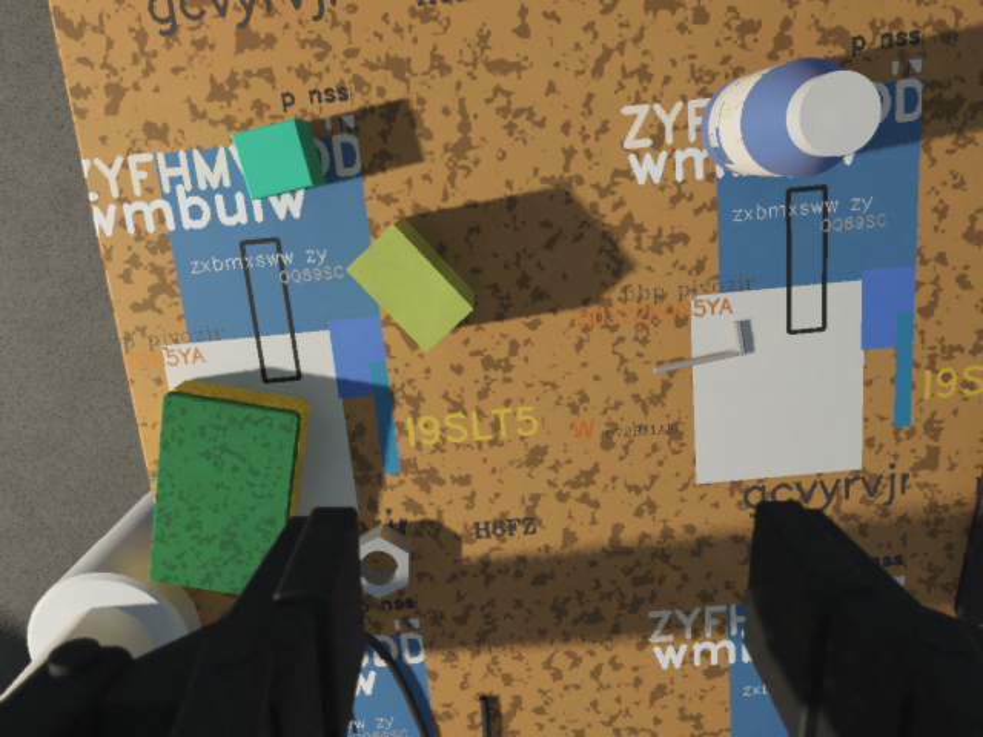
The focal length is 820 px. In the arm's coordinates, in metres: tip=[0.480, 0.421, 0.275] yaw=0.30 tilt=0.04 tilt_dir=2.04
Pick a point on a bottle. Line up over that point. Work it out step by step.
Bottle: pixel (790, 118)
Where the gripper would land: (504, 275)
Gap right in the image ~ 0.106 m
Gap up in the image ~ 0.072 m
Image right, in the arm's axes = (cos(yaw), sin(yaw)) = (cos(0.30), sin(0.30)) = (0.955, 0.296)
Image up, in the arm's axes = (-sin(yaw), cos(yaw)) = (-0.296, 0.955)
Move = gap right * image right + gap up * image up = 0.106 * (0.955, 0.296) + 0.072 * (-0.296, 0.955) = (0.080, 0.100) m
Target = tip + move = (0.480, 0.421) + (0.080, 0.100) = (0.560, 0.521) m
Distance to move = sqrt(0.080**2 + 0.100**2) = 0.128 m
Lined up to begin with (within 0.02 m)? 0.128 >= 0.02, so no
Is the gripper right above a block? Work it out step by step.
Block: pixel (413, 284)
Where the gripper would land: (504, 275)
Gap right in the image ~ -0.042 m
Gap up in the image ~ 0.003 m
Image right, in the arm's axes = (cos(yaw), sin(yaw)) = (cos(0.30), sin(0.30)) = (0.955, 0.296)
Image up, in the arm's axes = (-sin(yaw), cos(yaw)) = (-0.296, 0.955)
Move = gap right * image right + gap up * image up = -0.042 * (0.955, 0.296) + 0.003 * (-0.296, 0.955) = (-0.041, -0.010) m
Target = tip + move = (0.480, 0.421) + (-0.041, -0.010) = (0.439, 0.411) m
Distance to move = sqrt((-0.041)**2 + (-0.010)**2) = 0.042 m
Lined up (within 0.02 m)? 0.042 >= 0.02, so no
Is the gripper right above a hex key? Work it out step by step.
Hex key: pixel (708, 356)
Where the gripper would land: (504, 275)
Gap right in the image ~ 0.107 m
Gap up in the image ~ -0.044 m
Image right, in the arm's axes = (cos(yaw), sin(yaw)) = (cos(0.30), sin(0.30)) = (0.955, 0.296)
Image up, in the arm's axes = (-sin(yaw), cos(yaw)) = (-0.296, 0.955)
Move = gap right * image right + gap up * image up = 0.107 * (0.955, 0.296) + (-0.044) * (-0.296, 0.955) = (0.115, -0.010) m
Target = tip + move = (0.480, 0.421) + (0.115, -0.010) = (0.595, 0.411) m
Distance to move = sqrt(0.115**2 + (-0.010)**2) = 0.115 m
Lined up (within 0.02 m)? 0.115 >= 0.02, so no
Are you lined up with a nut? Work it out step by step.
Nut: pixel (393, 547)
Where the gripper would land: (504, 275)
Gap right in the image ~ -0.060 m
Gap up in the image ~ -0.144 m
Image right, in the arm's axes = (cos(yaw), sin(yaw)) = (cos(0.30), sin(0.30)) = (0.955, 0.296)
Image up, in the arm's axes = (-sin(yaw), cos(yaw)) = (-0.296, 0.955)
Move = gap right * image right + gap up * image up = -0.060 * (0.955, 0.296) + (-0.144) * (-0.296, 0.955) = (-0.015, -0.155) m
Target = tip + move = (0.480, 0.421) + (-0.015, -0.155) = (0.465, 0.266) m
Distance to move = sqrt((-0.015)**2 + (-0.155)**2) = 0.156 m
Lined up (within 0.02 m)? 0.156 >= 0.02, so no
